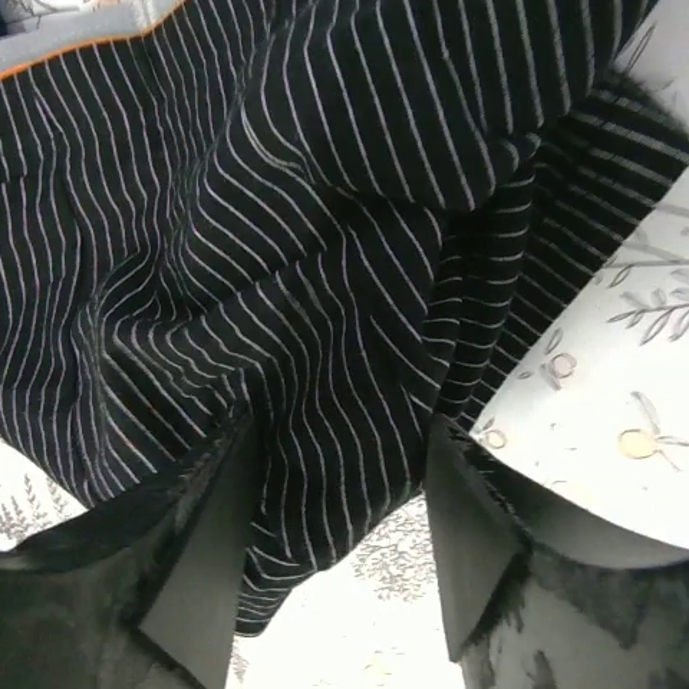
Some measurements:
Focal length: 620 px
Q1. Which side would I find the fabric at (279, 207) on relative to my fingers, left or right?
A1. left

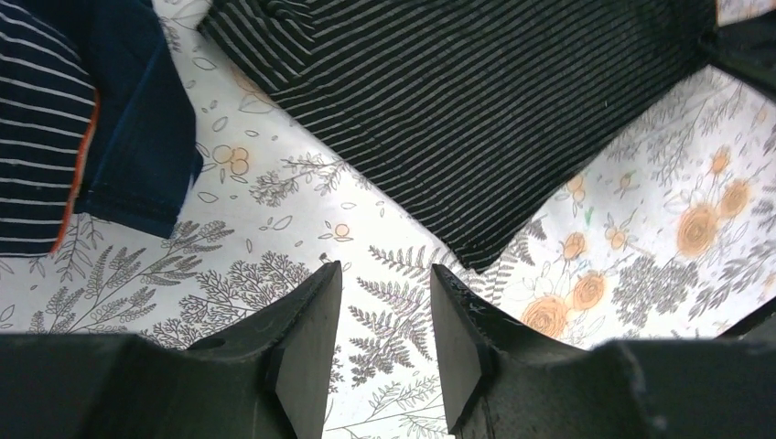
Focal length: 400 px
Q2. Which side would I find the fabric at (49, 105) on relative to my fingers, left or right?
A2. left

